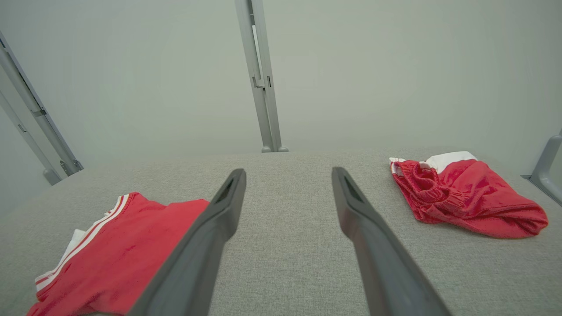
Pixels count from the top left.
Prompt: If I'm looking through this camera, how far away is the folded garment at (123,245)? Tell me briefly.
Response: Approximately 27.1 centimeters.

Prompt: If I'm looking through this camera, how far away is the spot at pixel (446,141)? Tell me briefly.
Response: Approximately 72.1 centimeters.

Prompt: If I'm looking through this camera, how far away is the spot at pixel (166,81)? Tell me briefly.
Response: Approximately 79.5 centimeters.

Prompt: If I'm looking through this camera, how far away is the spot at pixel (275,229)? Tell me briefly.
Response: Approximately 30.4 centimeters.

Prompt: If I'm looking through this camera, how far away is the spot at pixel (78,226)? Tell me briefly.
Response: Approximately 36.7 centimeters.

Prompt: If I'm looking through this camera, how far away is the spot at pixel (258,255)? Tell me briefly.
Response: Approximately 27.2 centimeters.

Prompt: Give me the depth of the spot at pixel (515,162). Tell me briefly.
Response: About 71.1 centimeters from the camera.

